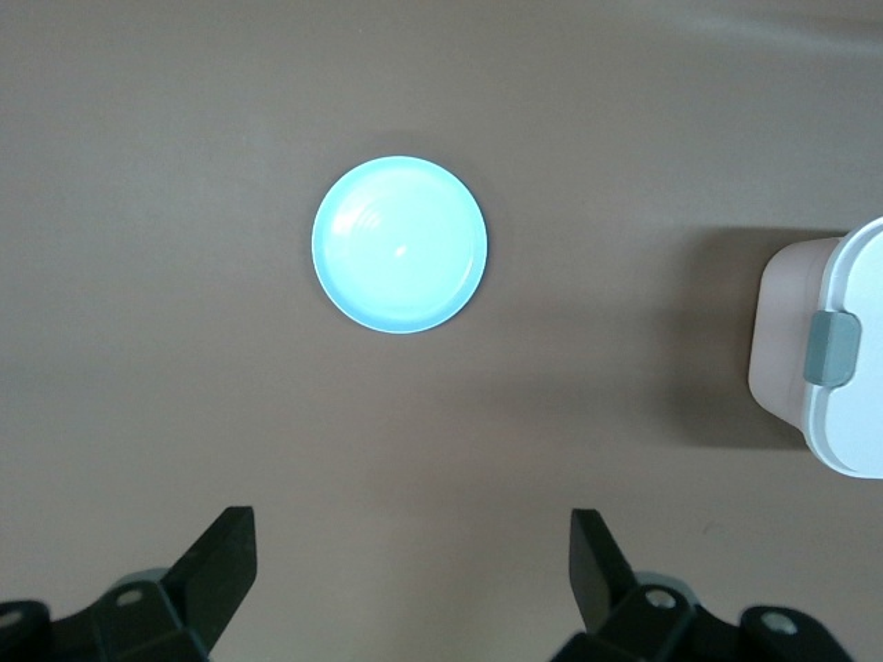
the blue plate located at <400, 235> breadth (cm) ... 18.7
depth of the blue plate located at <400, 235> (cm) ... 57.9
